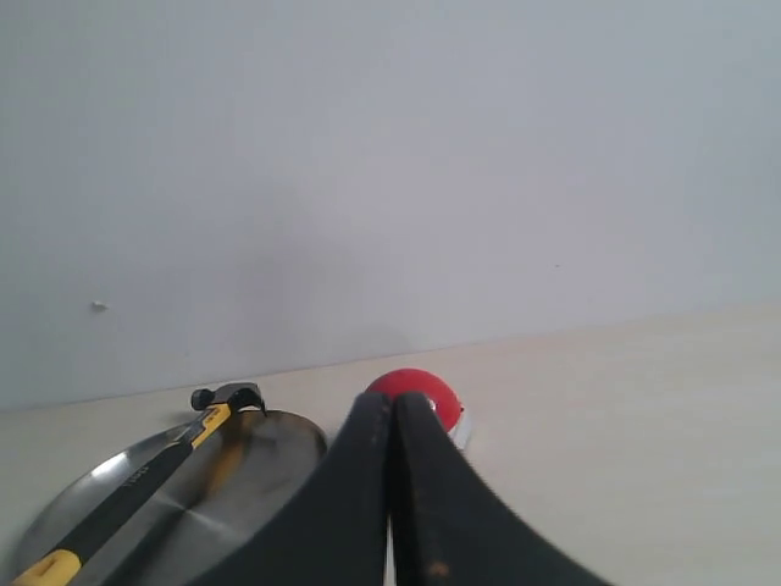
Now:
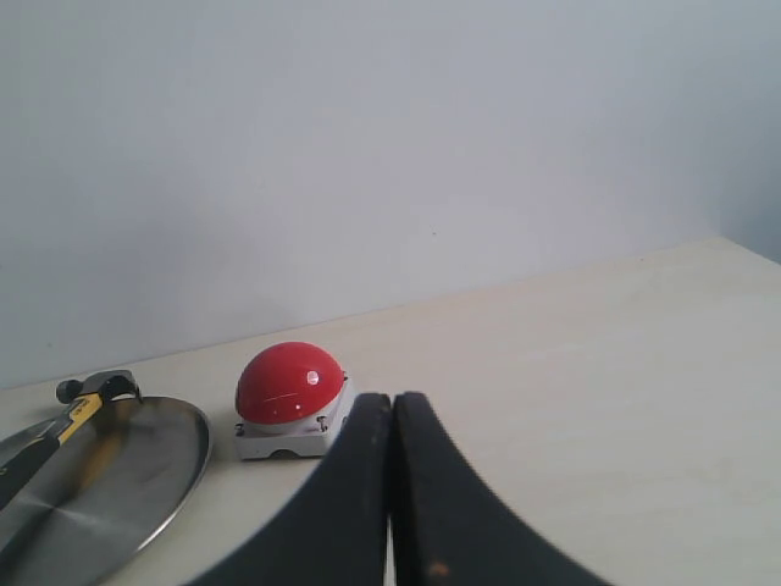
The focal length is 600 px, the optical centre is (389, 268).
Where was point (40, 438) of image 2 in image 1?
[177, 442]
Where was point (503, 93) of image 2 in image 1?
[636, 123]
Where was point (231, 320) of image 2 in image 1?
[348, 342]
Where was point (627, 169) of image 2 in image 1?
[775, 204]
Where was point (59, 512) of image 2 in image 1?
[189, 514]
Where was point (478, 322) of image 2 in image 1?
[602, 361]
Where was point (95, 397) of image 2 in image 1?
[225, 407]
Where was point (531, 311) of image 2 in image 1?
[661, 353]
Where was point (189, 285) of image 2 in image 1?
[312, 306]
